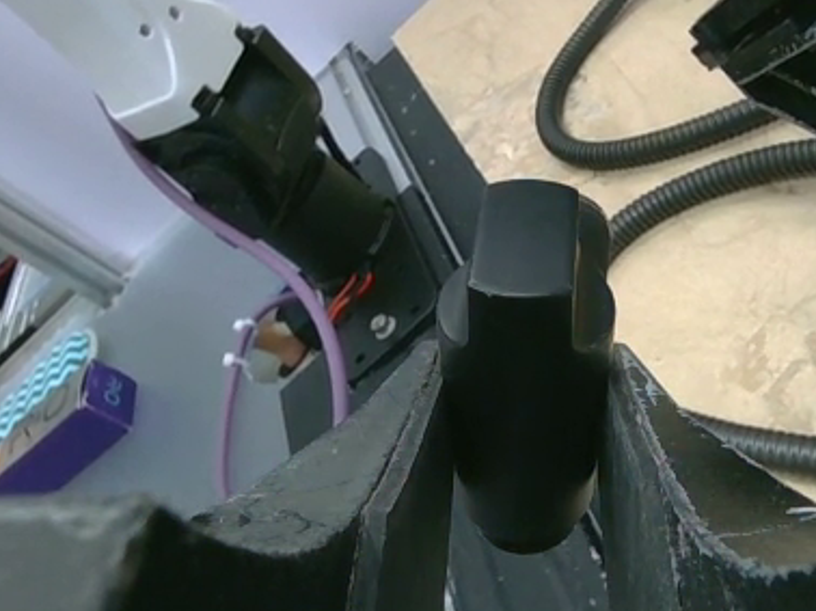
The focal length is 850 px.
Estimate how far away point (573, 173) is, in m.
0.45
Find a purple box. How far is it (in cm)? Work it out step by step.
Location: (83, 417)
Edge pixels: (34, 413), (81, 469)
Size in the image = √((81 - 34)² + (469 - 413)²) = 73 px
True size ≈ 5.0 cm
Distance = focal length × true size / size in the image = 850 × 5.0 / 73 = 58.2 cm
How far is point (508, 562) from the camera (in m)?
0.33
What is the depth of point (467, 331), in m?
0.11
